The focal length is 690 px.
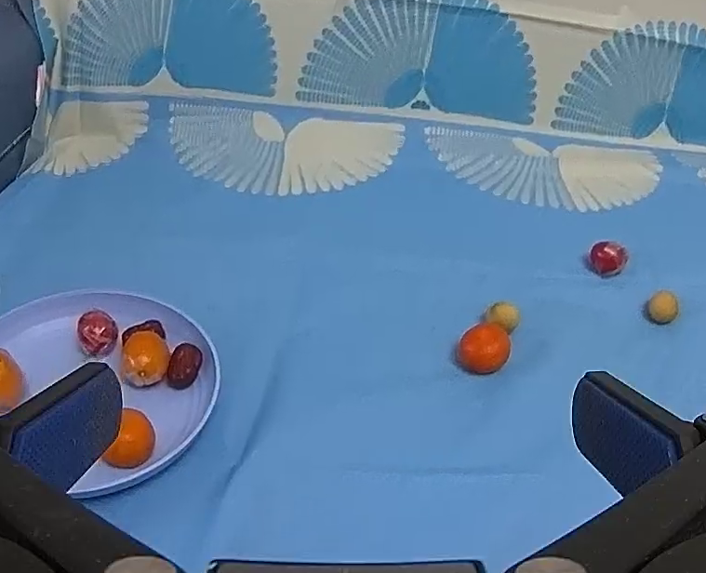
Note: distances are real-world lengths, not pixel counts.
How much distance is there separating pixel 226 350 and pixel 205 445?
0.332 feet

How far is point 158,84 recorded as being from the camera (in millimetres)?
790

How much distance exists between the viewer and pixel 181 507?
0.401m

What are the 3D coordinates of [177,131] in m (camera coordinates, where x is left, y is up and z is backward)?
(0.208, 0.180, -0.787)

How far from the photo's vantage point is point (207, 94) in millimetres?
799

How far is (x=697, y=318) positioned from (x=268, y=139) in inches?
19.66

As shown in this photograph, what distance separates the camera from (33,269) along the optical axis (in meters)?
0.587

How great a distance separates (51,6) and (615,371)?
746 mm

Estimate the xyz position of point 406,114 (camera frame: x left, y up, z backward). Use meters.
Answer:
(-0.063, 0.202, -0.803)

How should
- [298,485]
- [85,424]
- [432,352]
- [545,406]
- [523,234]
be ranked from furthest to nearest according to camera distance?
[523,234]
[432,352]
[545,406]
[298,485]
[85,424]

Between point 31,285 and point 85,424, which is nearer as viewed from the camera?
point 85,424

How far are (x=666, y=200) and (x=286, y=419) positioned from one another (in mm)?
483

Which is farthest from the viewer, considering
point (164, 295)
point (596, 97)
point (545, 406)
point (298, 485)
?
point (596, 97)

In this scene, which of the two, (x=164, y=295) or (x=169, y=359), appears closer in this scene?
(x=169, y=359)

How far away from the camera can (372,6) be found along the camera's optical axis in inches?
29.50

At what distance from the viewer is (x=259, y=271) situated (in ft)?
1.987

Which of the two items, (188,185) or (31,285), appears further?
(188,185)

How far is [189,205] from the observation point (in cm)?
68.9

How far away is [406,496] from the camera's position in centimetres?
41.9

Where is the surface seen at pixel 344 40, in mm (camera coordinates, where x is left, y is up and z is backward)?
(10, 284, -769)

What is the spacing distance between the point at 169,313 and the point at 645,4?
2.080ft

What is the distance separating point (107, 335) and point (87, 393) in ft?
1.333

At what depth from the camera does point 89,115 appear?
2.590 ft
